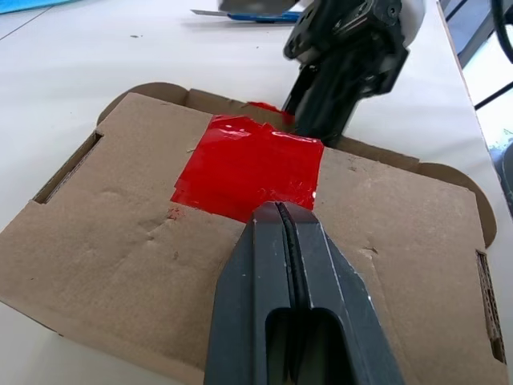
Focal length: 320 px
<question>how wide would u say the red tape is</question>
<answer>About 4.8 centimetres across.</answer>
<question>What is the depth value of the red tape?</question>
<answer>It's about 11.9 centimetres away.</answer>
